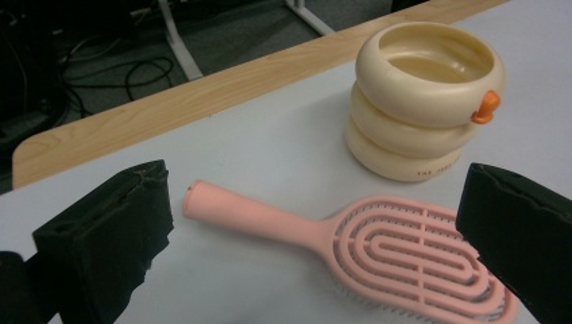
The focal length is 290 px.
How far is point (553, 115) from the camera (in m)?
0.30
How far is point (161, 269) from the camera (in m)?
0.21
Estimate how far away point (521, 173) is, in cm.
25.8
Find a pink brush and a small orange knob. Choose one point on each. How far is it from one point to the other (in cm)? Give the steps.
Pink brush: pixel (391, 247), depth ≈ 18.7 cm
Small orange knob: pixel (483, 116), depth ≈ 18.8 cm
Gap across the image ≈ 10.3 cm
Depth gap = 18.8 - 18.7 = 0.1 cm
Straight-line distance = sqrt(gap across the image^2 + depth gap^2) = sqrt(10.3^2 + 0.1^2) = 10.3 cm
